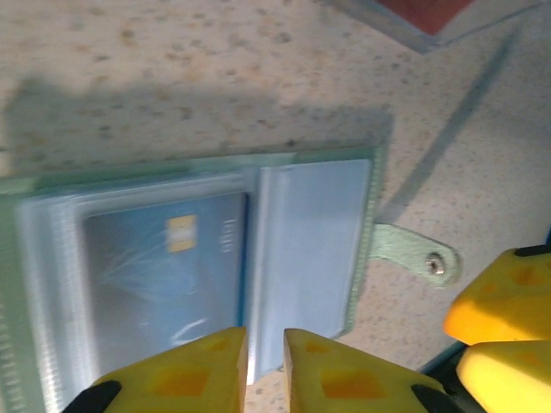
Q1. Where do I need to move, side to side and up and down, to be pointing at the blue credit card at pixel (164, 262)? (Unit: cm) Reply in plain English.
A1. Depth aside, aligning with the blue credit card at pixel (164, 262) needs a move of 3.0cm to the left and 1.3cm up.

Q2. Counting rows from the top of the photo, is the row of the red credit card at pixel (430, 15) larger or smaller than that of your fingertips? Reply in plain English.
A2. The row number is smaller for the red credit card at pixel (430, 15).

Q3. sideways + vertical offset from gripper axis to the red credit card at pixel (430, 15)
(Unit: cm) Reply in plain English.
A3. To line the gripper up with the red credit card at pixel (430, 15) in its own frame, it should move 6.7cm to the right and 8.1cm up.

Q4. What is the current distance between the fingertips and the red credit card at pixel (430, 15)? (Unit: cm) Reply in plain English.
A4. The straight-line distance between the gripper tips and the red credit card at pixel (430, 15) is 14.6cm.

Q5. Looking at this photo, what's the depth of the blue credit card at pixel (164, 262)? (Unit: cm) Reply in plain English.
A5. Relative to the camera, the blue credit card at pixel (164, 262) sits at a depth of 10.5cm.

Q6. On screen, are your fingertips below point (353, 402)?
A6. No.

